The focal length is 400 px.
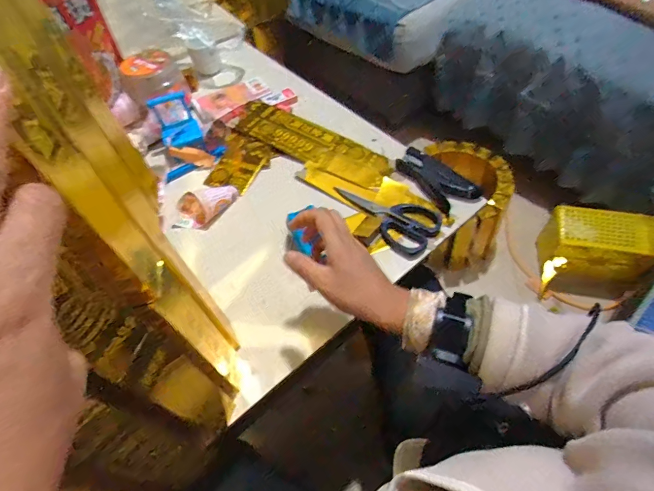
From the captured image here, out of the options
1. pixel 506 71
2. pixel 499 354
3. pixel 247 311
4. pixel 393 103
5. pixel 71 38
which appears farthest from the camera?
pixel 393 103

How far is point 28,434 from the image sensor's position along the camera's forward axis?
0.503ft

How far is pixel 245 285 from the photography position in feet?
1.93

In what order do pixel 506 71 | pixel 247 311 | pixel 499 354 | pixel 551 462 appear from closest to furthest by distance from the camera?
pixel 551 462
pixel 499 354
pixel 247 311
pixel 506 71

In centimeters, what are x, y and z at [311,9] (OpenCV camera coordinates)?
(-5.0, -81.4, 138.3)

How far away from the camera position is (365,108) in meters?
1.52

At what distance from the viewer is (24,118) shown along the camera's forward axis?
0.699ft

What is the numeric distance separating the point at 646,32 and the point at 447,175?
591 mm

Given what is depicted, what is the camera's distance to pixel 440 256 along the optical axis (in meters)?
1.10

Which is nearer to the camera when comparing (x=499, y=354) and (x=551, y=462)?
(x=551, y=462)

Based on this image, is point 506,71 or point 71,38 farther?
point 506,71

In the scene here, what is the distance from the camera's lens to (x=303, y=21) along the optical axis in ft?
4.71

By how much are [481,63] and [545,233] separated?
0.53m

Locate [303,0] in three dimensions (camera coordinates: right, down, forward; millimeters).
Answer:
(-76, -840, 1376)

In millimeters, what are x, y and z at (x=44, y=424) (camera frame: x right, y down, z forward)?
(-104, 67, 159)

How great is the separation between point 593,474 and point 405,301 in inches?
8.17

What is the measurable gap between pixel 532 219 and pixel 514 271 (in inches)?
10.66

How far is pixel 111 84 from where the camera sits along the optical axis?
0.80 meters

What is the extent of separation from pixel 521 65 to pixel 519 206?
1.442 ft

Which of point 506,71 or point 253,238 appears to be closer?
point 253,238

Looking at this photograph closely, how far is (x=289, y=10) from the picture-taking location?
143.4cm

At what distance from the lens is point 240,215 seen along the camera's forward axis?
683 millimetres

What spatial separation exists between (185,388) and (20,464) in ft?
0.83
